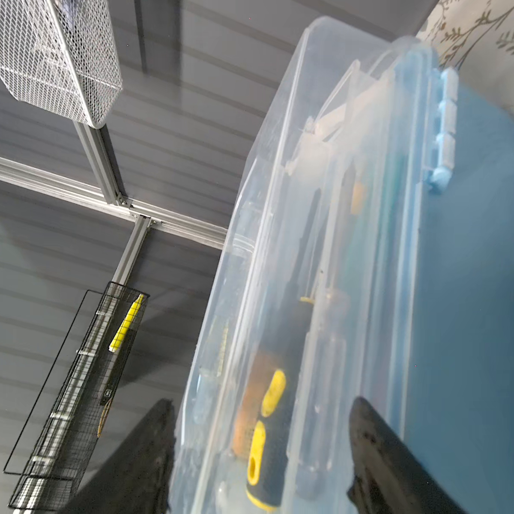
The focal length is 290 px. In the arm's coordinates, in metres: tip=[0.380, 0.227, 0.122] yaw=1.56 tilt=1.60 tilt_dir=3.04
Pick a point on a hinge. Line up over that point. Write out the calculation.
Hinge: at (444, 129)
Going straight down, the gripper lands at: (456, 467)
Error right in the image ≈ 0.105 m (measured in the arm's xy plane; from this camera angle, the point appears left of the landing spot)
Error up in the image ≈ 0.070 m
Image right, in the arm's axes = (cos(yaw), sin(yaw)) = (cos(1.56), sin(1.56)) = (0.011, 1.000)
Image up, in the arm's axes = (-sin(yaw), cos(yaw)) = (-1.000, 0.011)
Move = error right · image right + error up · image up = 0.105 · (0.011, 1.000) + 0.070 · (-1.000, 0.011) = (-0.069, 0.106) m
New position = tip + move = (0.380, 0.227) + (-0.069, 0.106) = (0.311, 0.333) m
Length of the move = √((-0.069)² + 0.106²) = 0.126 m
Lined up already (within 0.02 m)? 0.126 ≥ 0.02, so no
